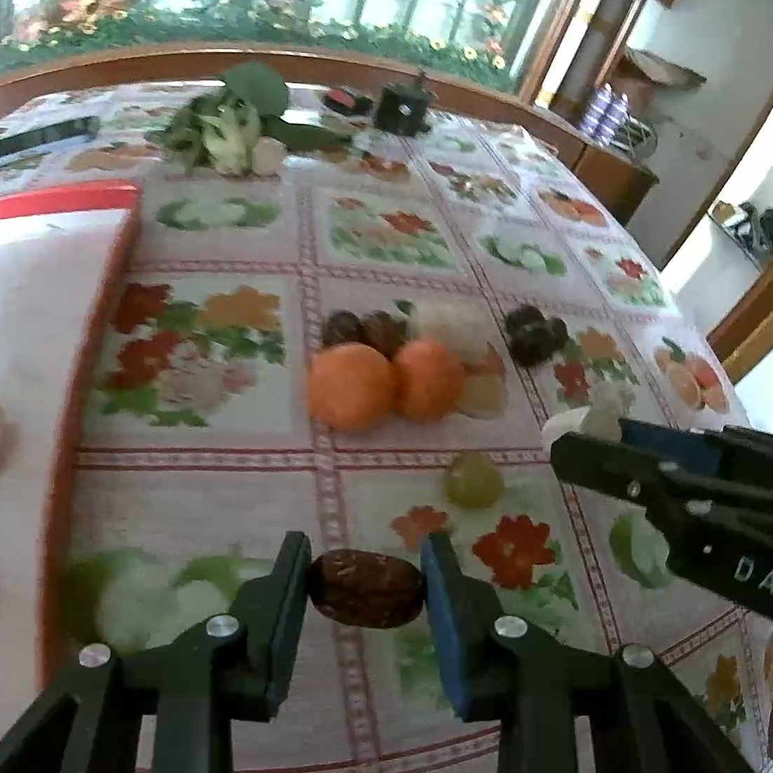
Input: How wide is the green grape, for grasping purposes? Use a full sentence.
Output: The true width of the green grape is 2.6cm.
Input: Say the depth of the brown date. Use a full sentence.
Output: From the viewpoint of this photo, the brown date is 10.6cm away.
